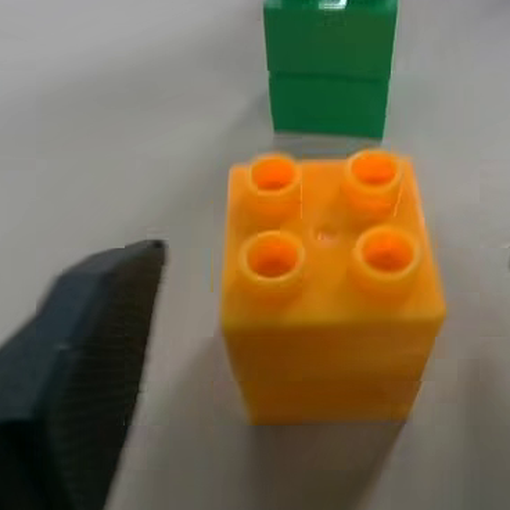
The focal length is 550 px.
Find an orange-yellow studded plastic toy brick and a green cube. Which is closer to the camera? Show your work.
Orange-yellow studded plastic toy brick: at (334, 309), depth ~ 8.1 cm
Green cube: at (331, 3), depth ~ 13.5 cm
Comparison: 8.1 < 13.5
Answer: orange-yellow studded plastic toy brick
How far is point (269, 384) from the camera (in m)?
0.091
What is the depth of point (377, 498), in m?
0.095
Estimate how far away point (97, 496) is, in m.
0.071
